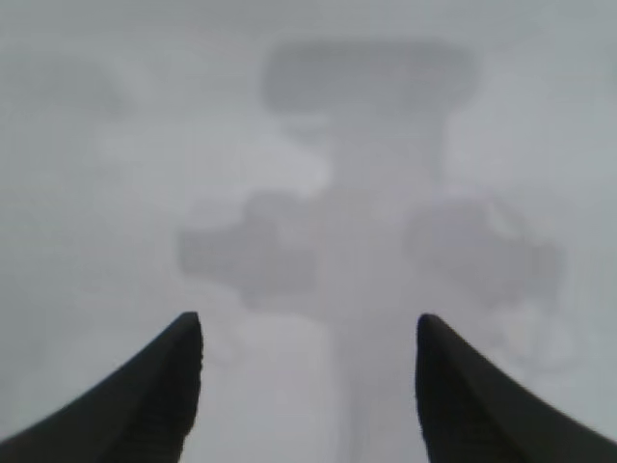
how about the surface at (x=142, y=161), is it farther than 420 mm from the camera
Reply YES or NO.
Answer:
NO.
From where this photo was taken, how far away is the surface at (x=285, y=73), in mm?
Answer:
About 227 mm from the camera.
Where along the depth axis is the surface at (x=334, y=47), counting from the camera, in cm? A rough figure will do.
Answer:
The surface at (x=334, y=47) sits about 22 cm away.
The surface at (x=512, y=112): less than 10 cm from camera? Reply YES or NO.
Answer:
NO.
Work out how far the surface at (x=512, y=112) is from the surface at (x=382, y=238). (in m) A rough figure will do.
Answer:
The distance is about 0.08 m.
